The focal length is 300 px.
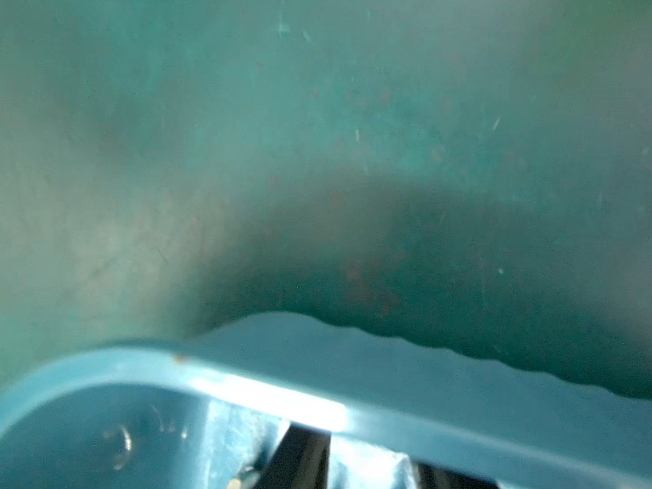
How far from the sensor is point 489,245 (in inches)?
4.16

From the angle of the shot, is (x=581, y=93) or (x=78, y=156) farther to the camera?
(x=78, y=156)

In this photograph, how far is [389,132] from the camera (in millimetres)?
112

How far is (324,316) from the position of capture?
0.118 metres

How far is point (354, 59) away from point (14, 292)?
178mm

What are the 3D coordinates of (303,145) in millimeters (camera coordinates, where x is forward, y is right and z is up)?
(119, -8, 37)

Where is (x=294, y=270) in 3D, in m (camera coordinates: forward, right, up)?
(0.121, -0.012, -0.010)

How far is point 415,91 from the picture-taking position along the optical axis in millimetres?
110

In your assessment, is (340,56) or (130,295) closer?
(340,56)

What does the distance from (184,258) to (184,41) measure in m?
0.085

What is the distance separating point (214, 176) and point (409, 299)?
0.091m

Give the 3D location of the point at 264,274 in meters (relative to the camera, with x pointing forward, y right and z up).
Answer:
(0.124, -0.024, -0.011)

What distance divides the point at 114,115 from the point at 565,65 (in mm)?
181

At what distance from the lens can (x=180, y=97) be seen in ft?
0.424

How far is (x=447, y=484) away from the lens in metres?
0.060

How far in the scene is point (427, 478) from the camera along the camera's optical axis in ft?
0.203

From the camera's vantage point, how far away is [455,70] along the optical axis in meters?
0.107

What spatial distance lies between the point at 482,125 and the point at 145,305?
0.500ft

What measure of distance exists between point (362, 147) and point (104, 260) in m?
0.120

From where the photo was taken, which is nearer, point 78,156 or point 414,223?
point 414,223

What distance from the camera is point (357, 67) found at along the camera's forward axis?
4.49 inches
